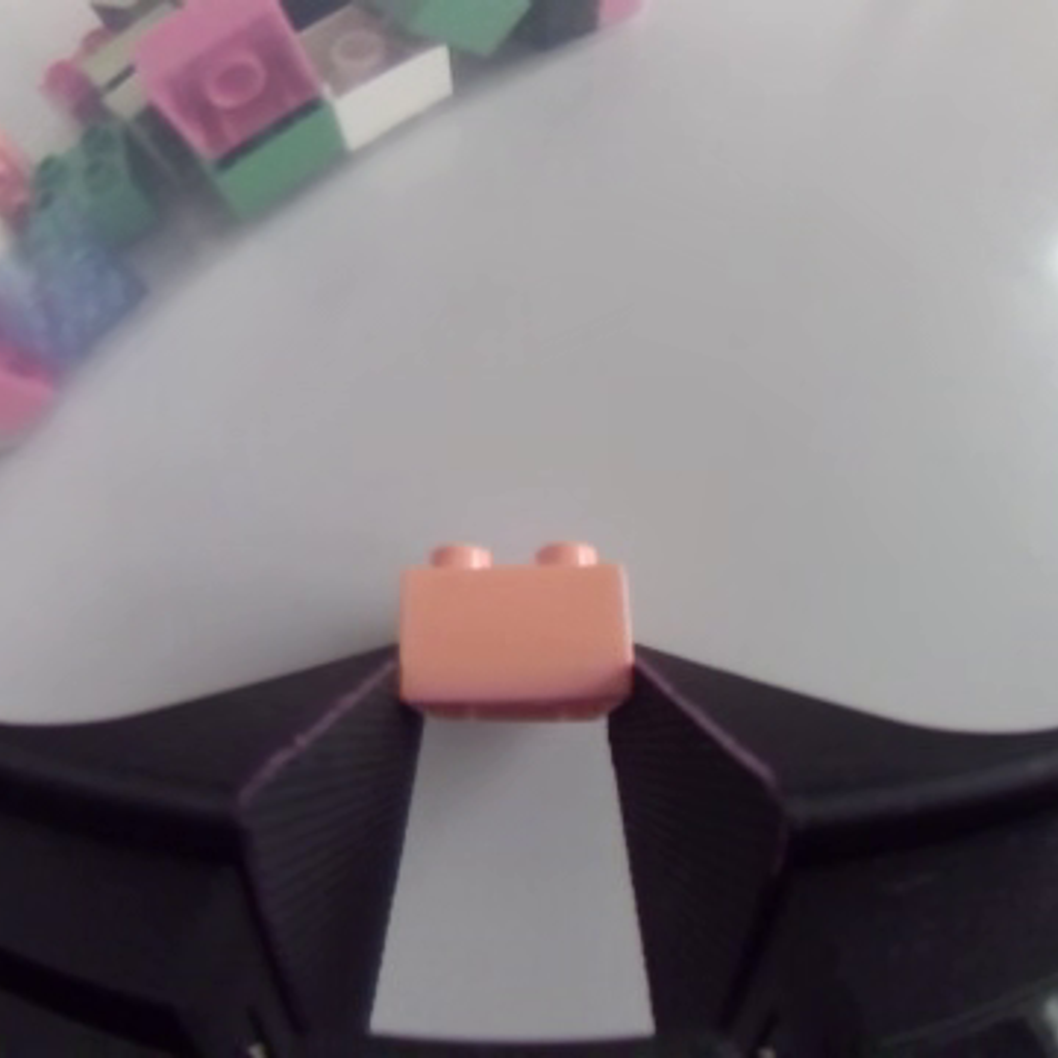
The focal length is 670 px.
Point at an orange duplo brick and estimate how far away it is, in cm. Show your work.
Position in the image: (512, 630)
Endpoints: (401, 631), (630, 631)
Span in the image = 630 - 401 = 229 px
Physical span ≈ 3.1 cm
Depth = focal length * physical span / span in the image = 670 * 3.1 / 229 = 9.1 cm
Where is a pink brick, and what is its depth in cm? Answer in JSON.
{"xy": [224, 69], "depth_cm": 11.0}
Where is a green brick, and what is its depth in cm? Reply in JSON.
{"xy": [295, 151], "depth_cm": 13.9}
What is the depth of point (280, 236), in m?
0.150
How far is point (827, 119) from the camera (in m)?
0.152
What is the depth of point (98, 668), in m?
0.126
